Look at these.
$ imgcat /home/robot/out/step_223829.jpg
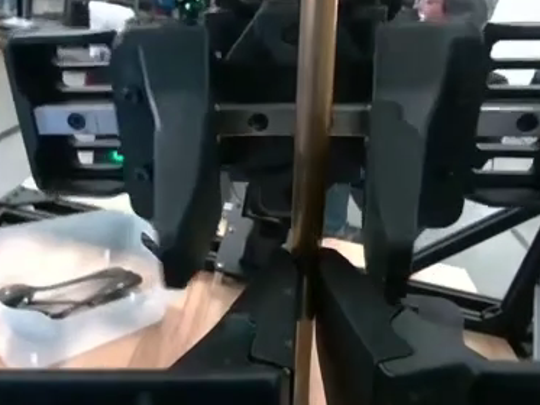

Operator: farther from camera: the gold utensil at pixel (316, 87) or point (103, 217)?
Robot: It's point (103, 217).
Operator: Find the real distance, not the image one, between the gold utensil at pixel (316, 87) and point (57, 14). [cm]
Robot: approx 594.8 cm
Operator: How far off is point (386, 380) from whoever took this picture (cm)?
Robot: Estimated at 5.6 cm.
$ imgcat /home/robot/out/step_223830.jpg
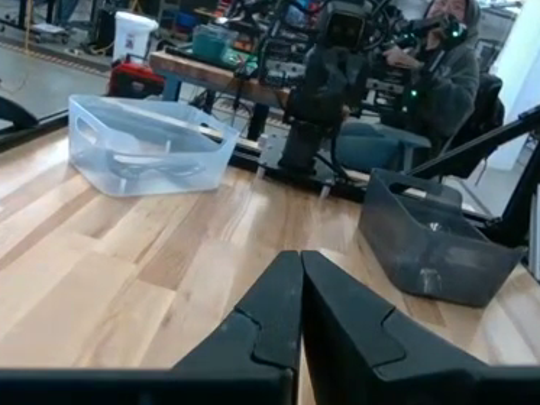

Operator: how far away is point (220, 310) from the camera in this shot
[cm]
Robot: It's about 40.1 cm away.
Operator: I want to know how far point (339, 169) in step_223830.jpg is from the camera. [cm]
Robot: I'd estimate 78.3 cm.
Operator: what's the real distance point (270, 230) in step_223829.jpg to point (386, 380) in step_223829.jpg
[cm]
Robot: Looks like 58.2 cm.
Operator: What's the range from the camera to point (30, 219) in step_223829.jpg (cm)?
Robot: The depth is 64.6 cm.
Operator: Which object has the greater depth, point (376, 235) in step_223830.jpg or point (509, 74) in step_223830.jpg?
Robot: I'd go with point (509, 74) in step_223830.jpg.
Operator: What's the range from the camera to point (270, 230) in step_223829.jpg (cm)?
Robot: Looks like 63.8 cm.
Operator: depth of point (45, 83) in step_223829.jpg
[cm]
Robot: About 15.4 cm from the camera.
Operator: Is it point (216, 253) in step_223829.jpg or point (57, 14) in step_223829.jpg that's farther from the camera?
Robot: The farther one is point (57, 14) in step_223829.jpg.
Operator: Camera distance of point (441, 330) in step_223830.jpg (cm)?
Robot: 47.3 cm.
